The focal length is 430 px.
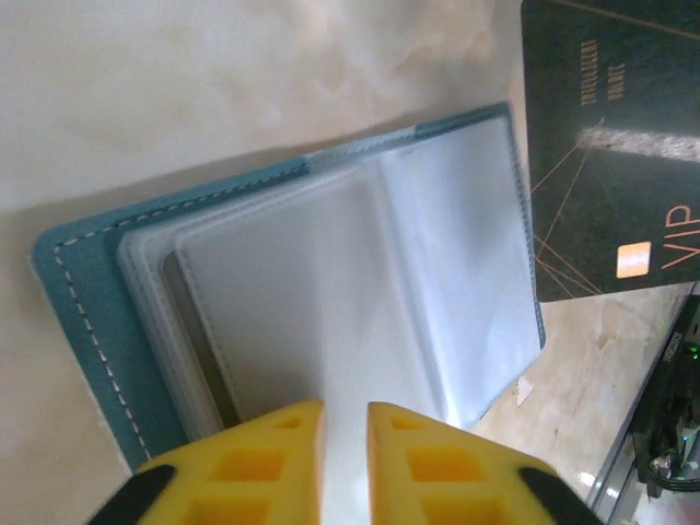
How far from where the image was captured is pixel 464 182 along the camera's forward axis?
14.4 centimetres

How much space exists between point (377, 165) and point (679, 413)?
13.71 inches

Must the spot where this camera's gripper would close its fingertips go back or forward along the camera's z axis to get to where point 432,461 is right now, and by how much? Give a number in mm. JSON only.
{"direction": "back", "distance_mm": 21}

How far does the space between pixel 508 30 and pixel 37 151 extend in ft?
0.57

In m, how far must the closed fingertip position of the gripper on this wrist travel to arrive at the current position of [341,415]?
0.02

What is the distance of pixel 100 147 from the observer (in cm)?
7.8

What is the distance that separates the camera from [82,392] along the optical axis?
0.08 metres

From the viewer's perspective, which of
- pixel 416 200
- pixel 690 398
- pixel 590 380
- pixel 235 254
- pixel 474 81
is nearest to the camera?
pixel 235 254

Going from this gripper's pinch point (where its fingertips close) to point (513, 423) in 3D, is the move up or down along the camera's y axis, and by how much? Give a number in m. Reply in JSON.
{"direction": "down", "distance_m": 0.032}

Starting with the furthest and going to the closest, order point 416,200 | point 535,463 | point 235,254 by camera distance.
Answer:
point 416,200 > point 235,254 > point 535,463

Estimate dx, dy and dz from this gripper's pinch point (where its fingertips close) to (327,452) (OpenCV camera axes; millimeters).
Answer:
(-5, 13, 14)

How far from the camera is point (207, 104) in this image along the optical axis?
0.09 meters

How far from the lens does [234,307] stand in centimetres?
8.8

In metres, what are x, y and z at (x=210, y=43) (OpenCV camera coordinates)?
(-0.028, -0.047, 0.091)

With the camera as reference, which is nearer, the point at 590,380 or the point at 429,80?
the point at 429,80

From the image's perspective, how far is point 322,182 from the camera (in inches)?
4.11

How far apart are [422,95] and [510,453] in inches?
4.29

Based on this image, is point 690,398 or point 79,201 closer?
point 79,201

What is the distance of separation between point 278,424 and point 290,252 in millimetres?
37

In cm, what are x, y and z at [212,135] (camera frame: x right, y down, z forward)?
(-2.8, -2.8, 9.2)

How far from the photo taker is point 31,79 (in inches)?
2.78

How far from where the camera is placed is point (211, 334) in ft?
0.28

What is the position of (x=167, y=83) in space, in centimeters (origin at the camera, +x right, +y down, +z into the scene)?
(-3.5, -3.6, 8.5)

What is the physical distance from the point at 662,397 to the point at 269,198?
35.0cm

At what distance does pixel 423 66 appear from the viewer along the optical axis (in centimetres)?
13.8

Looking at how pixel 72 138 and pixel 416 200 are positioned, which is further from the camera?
pixel 416 200

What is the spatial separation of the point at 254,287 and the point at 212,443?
3.2 cm
